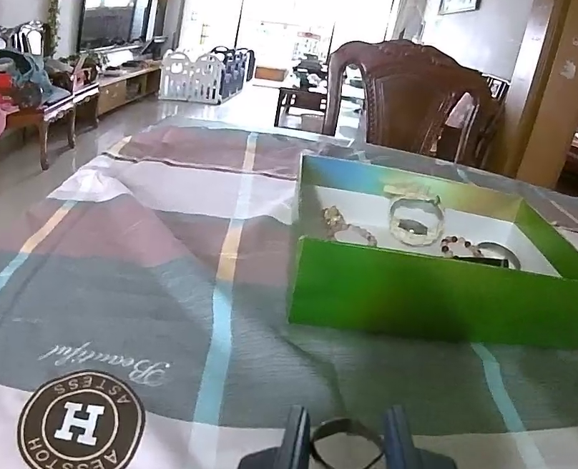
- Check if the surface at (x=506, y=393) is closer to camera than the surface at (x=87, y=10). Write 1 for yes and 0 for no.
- 1
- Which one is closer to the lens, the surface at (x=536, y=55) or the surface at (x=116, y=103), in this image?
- I'd say the surface at (x=536, y=55).
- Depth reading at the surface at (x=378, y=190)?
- Around 480mm.
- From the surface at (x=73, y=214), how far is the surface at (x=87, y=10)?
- The distance is about 4235mm.
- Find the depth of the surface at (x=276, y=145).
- The surface at (x=276, y=145) sits about 741mm away.
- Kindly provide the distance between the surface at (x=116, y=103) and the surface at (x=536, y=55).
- Around 3588mm.
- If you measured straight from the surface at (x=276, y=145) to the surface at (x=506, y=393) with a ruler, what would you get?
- My estimate is 563mm.
